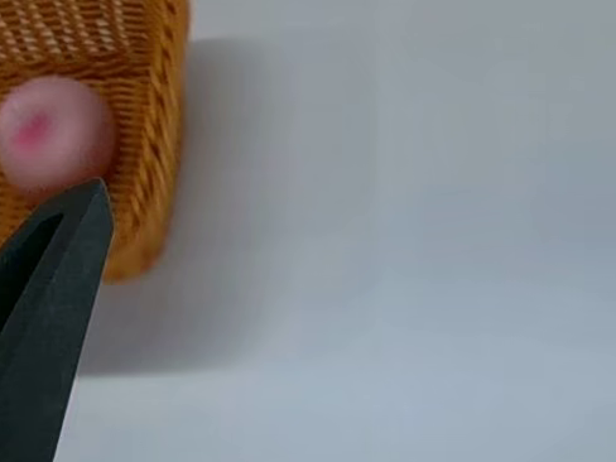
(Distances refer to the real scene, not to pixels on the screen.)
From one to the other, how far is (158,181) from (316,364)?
113 millimetres

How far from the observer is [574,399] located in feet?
1.18

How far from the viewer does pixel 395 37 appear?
18.08 inches

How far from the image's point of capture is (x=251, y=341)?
40.2 cm

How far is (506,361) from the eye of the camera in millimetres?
372

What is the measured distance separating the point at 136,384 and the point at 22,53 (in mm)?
208

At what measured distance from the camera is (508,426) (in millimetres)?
360

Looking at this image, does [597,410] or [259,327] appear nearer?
[597,410]

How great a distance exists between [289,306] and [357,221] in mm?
56

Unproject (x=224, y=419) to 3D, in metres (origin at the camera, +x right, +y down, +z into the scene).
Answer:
(-0.039, 0.090, 0.388)

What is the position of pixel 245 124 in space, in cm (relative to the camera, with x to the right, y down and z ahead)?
(-3.4, -5.9, 45.5)

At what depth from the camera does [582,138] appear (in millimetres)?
410

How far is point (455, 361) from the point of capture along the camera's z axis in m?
0.38

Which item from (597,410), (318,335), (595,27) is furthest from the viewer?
(595,27)

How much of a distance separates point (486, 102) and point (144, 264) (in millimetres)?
198

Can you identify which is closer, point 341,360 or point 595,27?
point 341,360

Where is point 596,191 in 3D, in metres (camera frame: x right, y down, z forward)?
(0.143, -0.019, 0.397)

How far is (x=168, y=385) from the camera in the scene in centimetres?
40.1

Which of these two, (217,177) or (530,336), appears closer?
(530,336)

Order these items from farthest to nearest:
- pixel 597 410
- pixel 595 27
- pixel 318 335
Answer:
pixel 595 27
pixel 318 335
pixel 597 410

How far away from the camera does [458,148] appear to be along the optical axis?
0.42 m

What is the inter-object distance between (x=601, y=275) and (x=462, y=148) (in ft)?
0.32
